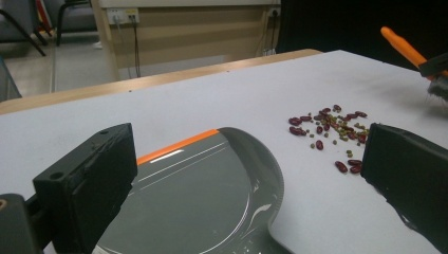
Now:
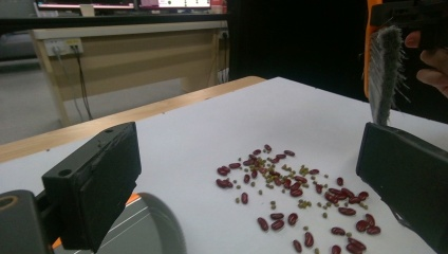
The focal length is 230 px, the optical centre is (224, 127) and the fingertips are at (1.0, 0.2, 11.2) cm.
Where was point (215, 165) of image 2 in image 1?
[286, 116]
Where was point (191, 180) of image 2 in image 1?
[264, 125]
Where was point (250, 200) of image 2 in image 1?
[325, 147]
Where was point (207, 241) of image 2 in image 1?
[288, 173]
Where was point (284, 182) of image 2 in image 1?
[358, 137]
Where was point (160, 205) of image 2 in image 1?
[247, 137]
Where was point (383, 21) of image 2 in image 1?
out of view
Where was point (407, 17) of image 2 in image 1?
out of view
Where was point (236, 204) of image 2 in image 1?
[311, 149]
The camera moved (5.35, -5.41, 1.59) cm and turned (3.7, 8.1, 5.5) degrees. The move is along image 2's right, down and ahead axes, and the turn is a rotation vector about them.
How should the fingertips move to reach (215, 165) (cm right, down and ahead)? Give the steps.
Same point in image 1: (286, 116)
Lens distortion: small
Without the rotation = (286, 116) rotated by (-3.7, -8.1, -5.5) degrees = (252, 127)
Shift in y = 127 - 165 = -38 px
Pixels from centre = 127 - 127 = 0 px
Depth = (focal length × move down - pixels from centre × move ahead) / shift = (230 × (-5.41) - 0 × 1.59) / (-38) = (-1244.3 - 0) / (-38) = -1244.3 / (-38) = 32.7 cm
Right of the camera = (x - centre x) × depth / focal length = (215 - 224) × 32.7 / 230 = -1.3 cm
Down from the camera = (y - centre y) × depth / focal length = (165 - 127) × 32.7 / 230 = 5.4 cm
Offset = (right, down, depth) - fingertips = (-1.3, 5.4, 32.7) - (1.0, 0.2, 11.2) = (-2.3, 5.2, 21.5) cm
Between the fingers? no
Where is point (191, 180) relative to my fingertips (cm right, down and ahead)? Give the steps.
Same point in image 1: (264, 125)
Lens distortion: small
Without the rotation = (264, 125) rotated by (-3.7, -8.1, -5.5) degrees = (231, 138)
Shift in y = 138 - 180 = -42 px
Pixels from centre = 138 - 127 = 11 px
Depth = (focal length × move down - pixels from centre × move ahead) / shift = (230 × (-5.41) - 11 × 1.59) / (-42) = (-1244.3 - 17.49) / (-42) = -1261.79 / (-42) = 30.0 cm
Right of the camera = (x - centre x) × depth / focal length = (191 - 224) × 30.0 / 230 = -4.3 cm
Down from the camera = (y - centre y) × depth / focal length = (180 - 127) × 30.0 / 230 = 6.9 cm
Offset = (right, down, depth) - fingertips = (-4.3, 6.9, 30.0) - (1.0, 0.2, 11.2) = (-5.3, 6.7, 18.8) cm
Between the fingers? no
